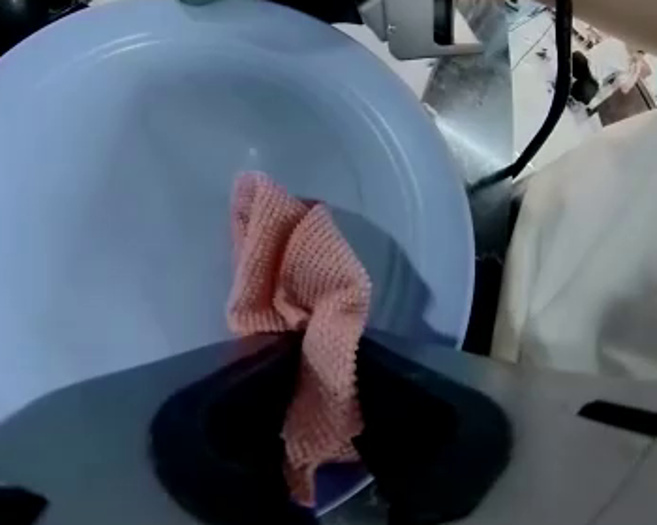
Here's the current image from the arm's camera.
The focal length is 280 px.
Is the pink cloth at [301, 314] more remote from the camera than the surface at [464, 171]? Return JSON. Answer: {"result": false}
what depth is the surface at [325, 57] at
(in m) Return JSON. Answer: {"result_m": 0.13}
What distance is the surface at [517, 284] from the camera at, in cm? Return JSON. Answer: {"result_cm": 16}
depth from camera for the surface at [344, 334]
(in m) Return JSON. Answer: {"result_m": 0.09}
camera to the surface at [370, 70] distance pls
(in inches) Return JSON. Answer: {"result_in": 5}
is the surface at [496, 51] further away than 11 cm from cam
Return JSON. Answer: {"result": true}
